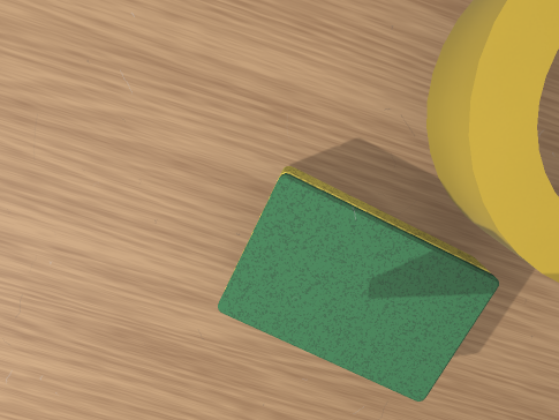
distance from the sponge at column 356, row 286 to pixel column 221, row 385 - 8.5 cm.
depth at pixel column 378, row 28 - 16.6 cm.
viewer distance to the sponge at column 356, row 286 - 16.0 cm.
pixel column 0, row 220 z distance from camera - 19.2 cm.
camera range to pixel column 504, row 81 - 12.2 cm.
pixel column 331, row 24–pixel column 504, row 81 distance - 6.9 cm.
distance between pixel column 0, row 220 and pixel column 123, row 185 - 5.4 cm.
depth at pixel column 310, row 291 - 16.1 cm.
